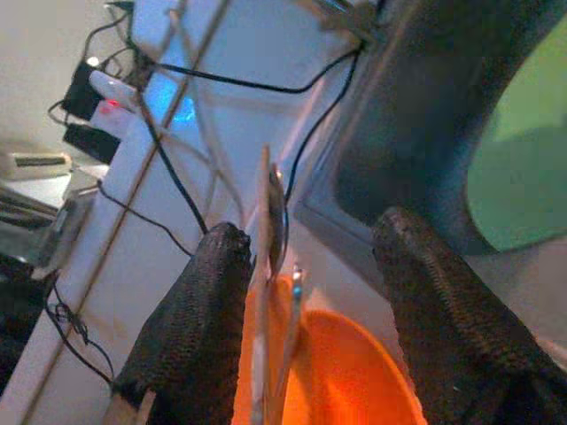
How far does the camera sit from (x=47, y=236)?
43.1 centimetres

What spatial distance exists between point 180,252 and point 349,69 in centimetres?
34.4

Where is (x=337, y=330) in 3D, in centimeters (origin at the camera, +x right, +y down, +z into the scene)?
(3.3, 7.4, 23.3)

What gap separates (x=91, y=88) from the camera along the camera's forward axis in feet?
1.599

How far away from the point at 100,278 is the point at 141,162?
0.173m

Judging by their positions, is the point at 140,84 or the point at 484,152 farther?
the point at 140,84

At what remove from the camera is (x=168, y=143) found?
0.480 meters

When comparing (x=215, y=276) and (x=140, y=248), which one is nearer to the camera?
(x=215, y=276)

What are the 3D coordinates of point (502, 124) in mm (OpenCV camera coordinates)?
(209, -90, 343)

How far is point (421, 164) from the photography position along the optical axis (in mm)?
440

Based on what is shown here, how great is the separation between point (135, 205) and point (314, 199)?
0.240m

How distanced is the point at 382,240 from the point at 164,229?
432mm

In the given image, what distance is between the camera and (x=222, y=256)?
0.265ft

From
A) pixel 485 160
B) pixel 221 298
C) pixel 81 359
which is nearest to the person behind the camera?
pixel 221 298

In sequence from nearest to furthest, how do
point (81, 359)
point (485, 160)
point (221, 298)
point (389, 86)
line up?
point (221, 298)
point (485, 160)
point (389, 86)
point (81, 359)

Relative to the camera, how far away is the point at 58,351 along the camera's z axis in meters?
0.498

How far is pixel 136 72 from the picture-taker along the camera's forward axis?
1.481 feet

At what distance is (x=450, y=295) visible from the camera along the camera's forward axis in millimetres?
66

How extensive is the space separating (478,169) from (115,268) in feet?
1.528

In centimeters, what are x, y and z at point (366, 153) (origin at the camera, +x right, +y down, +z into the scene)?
(9.5, -7.6, 42.8)

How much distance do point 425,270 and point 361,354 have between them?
0.152 m

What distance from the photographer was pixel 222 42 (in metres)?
0.463

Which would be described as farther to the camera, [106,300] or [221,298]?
[106,300]
